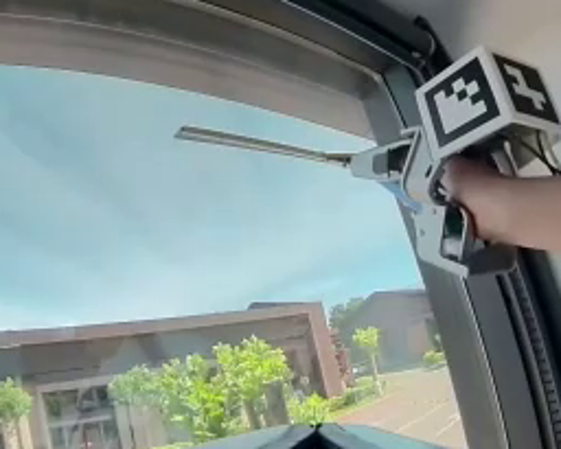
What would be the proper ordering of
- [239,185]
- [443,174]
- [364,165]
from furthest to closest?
[239,185] → [364,165] → [443,174]

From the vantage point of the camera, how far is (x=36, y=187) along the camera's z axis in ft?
1.095

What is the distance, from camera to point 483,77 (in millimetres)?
200

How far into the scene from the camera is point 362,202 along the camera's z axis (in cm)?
54.3

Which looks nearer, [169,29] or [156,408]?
[156,408]

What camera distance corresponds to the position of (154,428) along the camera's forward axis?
308 mm

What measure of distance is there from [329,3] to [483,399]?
2.051 ft

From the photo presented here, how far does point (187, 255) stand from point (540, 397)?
0.511 meters

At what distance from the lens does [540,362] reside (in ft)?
1.145

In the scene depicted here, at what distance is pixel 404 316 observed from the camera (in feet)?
1.649

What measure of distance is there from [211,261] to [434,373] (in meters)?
0.414

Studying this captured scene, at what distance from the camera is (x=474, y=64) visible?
0.204 m

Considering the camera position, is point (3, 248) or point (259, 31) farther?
point (259, 31)

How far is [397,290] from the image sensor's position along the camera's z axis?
51.4 cm

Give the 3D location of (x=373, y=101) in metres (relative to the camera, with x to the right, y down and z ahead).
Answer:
(0.177, -0.242, 0.617)

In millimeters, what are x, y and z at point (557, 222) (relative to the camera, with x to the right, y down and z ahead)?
(200, -7, 195)

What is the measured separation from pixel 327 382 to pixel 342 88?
52.1 centimetres

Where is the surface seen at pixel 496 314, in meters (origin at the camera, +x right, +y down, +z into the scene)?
(0.306, 0.122, 0.400)

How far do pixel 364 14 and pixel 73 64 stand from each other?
0.416 meters

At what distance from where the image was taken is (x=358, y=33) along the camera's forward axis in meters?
0.464

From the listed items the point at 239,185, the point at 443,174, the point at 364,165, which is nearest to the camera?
the point at 443,174

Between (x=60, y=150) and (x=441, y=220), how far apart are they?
414 mm
